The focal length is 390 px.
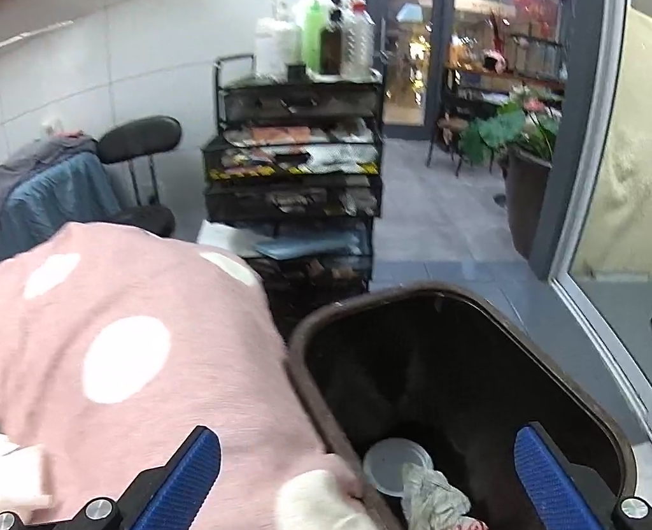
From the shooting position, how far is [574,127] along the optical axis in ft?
4.064

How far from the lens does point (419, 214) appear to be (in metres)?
2.426

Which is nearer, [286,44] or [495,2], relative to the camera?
[286,44]

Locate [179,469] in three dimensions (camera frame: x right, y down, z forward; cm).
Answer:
(-3.8, 4.9, 8.3)

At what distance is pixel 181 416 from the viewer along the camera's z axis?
0.640 ft

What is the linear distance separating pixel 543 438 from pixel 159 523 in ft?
0.328

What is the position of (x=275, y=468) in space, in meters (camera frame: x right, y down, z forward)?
(-0.028, 0.104, 0.182)

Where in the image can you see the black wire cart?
(297, 160)

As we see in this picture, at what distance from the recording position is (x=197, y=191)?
136.1cm

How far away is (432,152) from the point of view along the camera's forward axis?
378.8cm

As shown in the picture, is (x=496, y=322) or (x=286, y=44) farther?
(x=286, y=44)

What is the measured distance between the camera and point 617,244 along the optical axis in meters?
1.392

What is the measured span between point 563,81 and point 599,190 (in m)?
3.380

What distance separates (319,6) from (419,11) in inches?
143.88

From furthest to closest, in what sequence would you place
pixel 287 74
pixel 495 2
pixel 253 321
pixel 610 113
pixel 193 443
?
pixel 495 2, pixel 610 113, pixel 287 74, pixel 253 321, pixel 193 443

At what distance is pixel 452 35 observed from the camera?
3.607m

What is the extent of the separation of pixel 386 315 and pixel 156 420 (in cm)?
26.1

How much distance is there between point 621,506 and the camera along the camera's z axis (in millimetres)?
52
